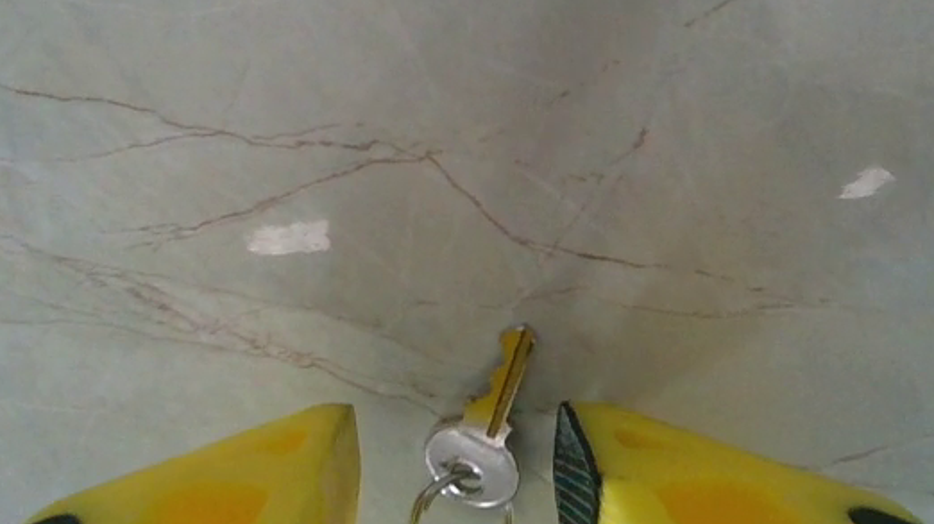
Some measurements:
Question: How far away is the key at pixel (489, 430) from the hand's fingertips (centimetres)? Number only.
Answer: 0.5

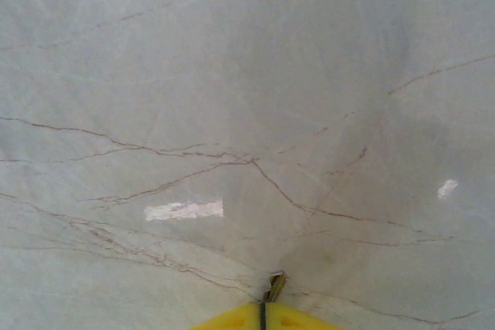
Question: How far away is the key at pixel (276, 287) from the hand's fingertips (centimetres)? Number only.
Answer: 1.0

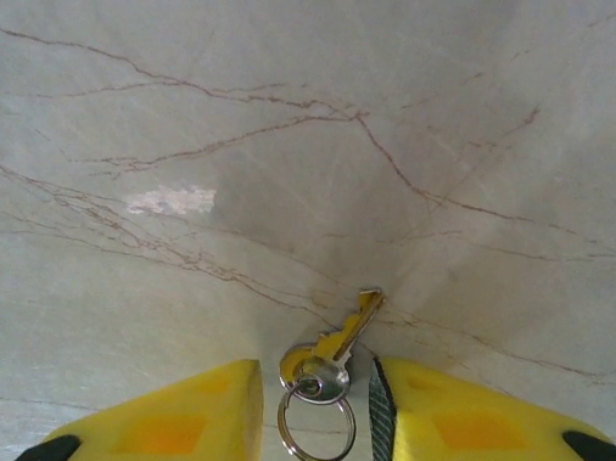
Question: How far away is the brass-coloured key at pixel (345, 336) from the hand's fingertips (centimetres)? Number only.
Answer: 1.3

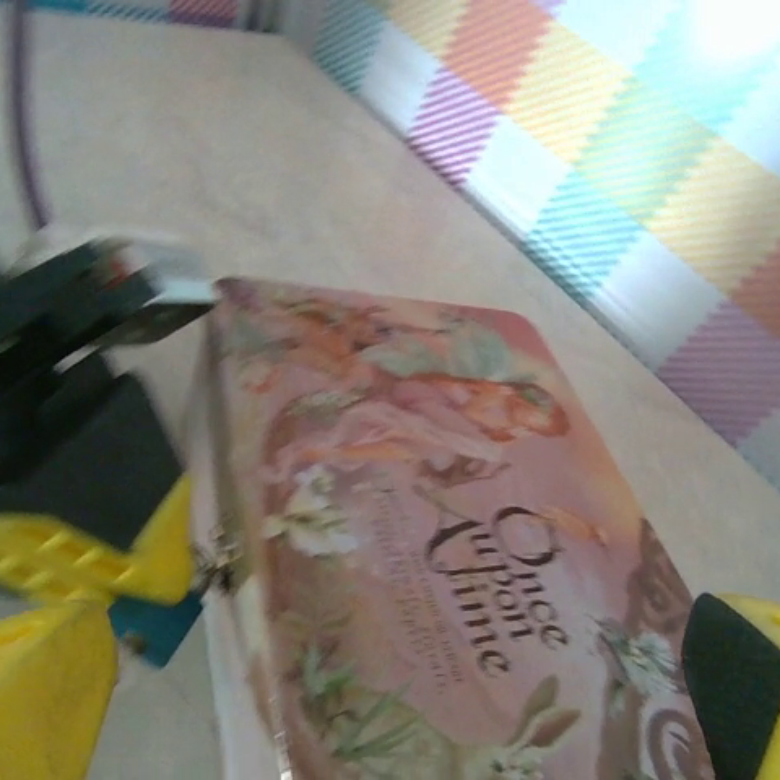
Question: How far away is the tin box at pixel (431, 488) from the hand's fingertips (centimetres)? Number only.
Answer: 15.5

